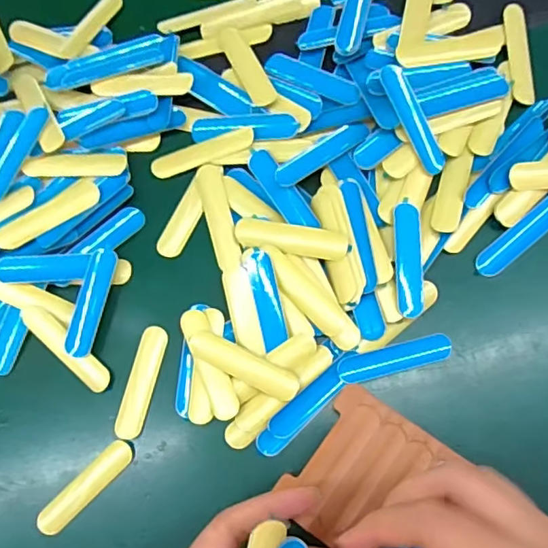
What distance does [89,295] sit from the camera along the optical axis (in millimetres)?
298

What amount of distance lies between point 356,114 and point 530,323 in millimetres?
153

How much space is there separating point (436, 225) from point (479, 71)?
0.307 ft

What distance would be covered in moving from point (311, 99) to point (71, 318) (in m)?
0.185

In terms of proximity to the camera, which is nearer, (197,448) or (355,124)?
(197,448)

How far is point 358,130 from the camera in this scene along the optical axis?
1.022ft

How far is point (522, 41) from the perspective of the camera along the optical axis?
323 millimetres

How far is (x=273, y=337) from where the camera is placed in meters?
0.286

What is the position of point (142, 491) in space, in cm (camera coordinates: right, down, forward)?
(-7.1, 11.8, 27.5)

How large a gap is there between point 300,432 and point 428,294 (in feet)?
0.337

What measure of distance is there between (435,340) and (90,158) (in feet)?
0.736

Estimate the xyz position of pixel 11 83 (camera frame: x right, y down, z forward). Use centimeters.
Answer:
(-16.0, -11.4, 35.0)

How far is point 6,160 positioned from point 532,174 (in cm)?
30.0

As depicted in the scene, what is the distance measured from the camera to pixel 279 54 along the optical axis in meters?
0.339

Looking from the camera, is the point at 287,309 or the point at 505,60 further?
the point at 505,60

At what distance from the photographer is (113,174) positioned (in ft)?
1.052

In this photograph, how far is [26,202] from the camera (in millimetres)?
322

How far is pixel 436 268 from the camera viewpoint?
0.293 m

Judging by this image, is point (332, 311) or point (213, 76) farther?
point (213, 76)

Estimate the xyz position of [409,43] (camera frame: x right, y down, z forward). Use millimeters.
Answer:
(78, -130, 320)

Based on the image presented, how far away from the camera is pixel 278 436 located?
0.894 feet
